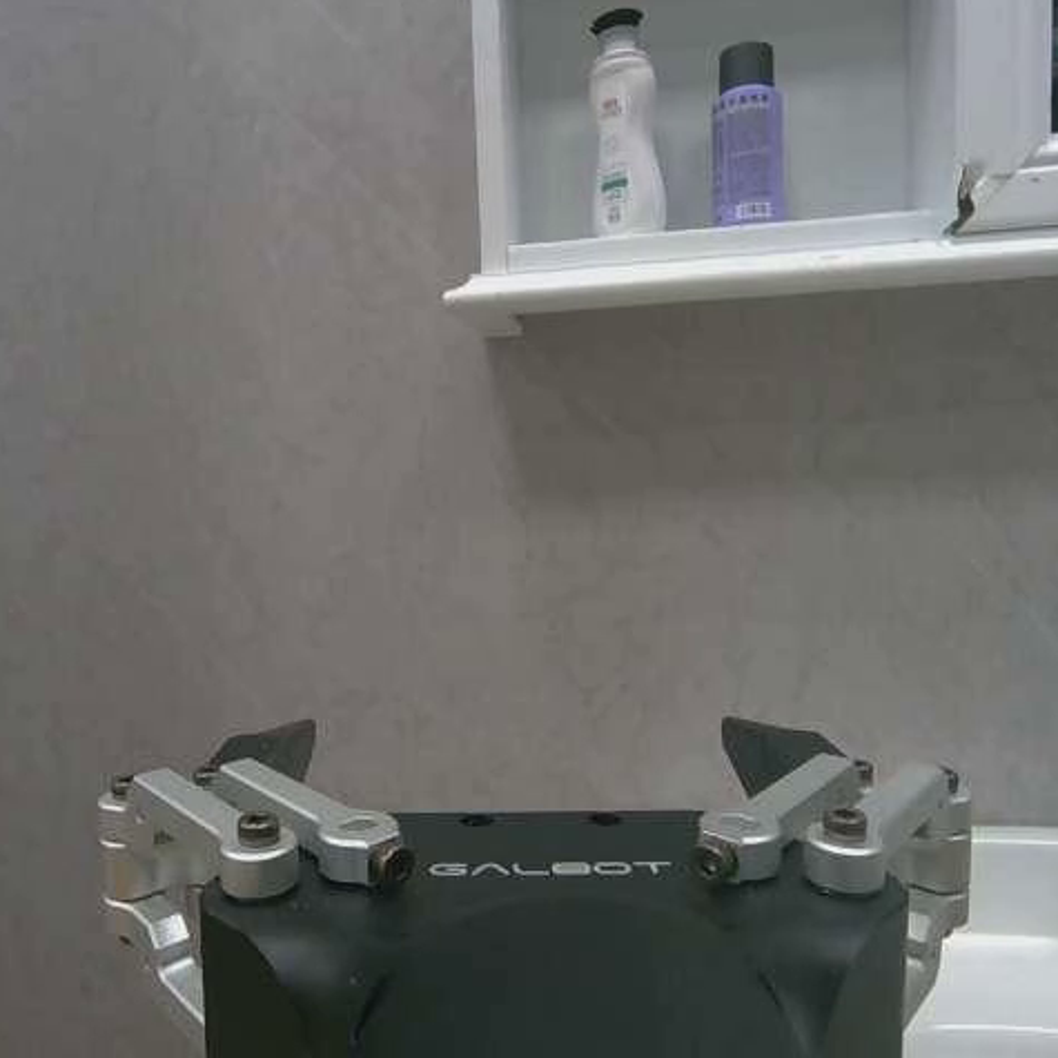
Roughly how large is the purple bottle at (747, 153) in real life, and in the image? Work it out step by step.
Physical size: about 11.5 cm
Edges: (744, 43), (749, 221)
Size in the image = sqrt((749 - 744)^2 + (221 - 43)^2) = 178 px
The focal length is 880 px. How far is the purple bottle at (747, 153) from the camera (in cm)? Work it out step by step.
Distance = focal length * physical size / size in the image = 880 * 11.5 / 178 = 56.9 cm
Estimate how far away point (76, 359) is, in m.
0.745
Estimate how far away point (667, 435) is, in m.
0.647
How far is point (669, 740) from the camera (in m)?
0.664
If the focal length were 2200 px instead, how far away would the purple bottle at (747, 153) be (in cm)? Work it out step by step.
Distance = focal length * physical size / size in the image = 2200 * 11.5 / 178 = 142.1 cm
